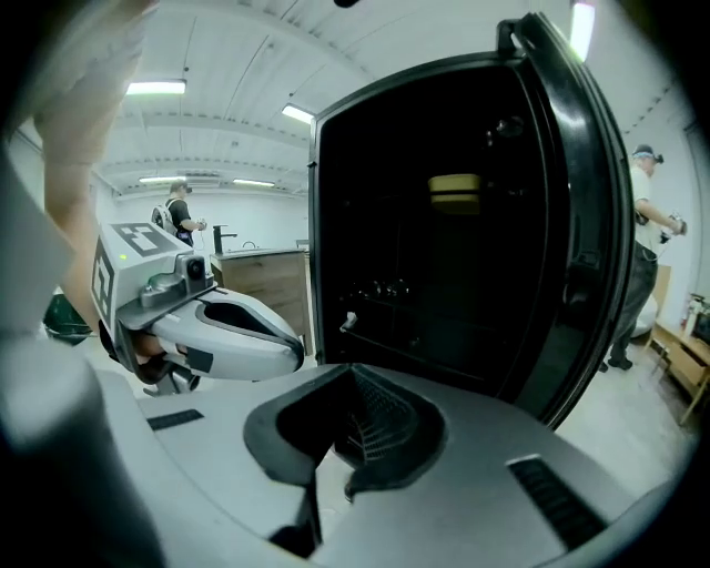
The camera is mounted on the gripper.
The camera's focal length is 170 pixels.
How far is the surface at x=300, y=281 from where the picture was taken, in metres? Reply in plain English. In this image, the depth of the surface at x=300, y=281 is roughly 1.060 m.
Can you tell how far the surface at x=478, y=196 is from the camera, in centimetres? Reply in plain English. In camera coordinates, the surface at x=478, y=196 has a depth of 23.6 cm.
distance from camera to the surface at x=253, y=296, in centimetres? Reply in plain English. The camera sees the surface at x=253, y=296 at a depth of 83.8 cm.
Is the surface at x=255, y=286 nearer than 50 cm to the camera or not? No
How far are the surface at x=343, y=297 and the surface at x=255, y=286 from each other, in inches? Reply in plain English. The distance of the surface at x=343, y=297 from the surface at x=255, y=286 is about 26.4 in.
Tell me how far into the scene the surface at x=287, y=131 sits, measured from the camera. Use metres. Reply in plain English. The range from the camera to the surface at x=287, y=131 is 2.541 m.
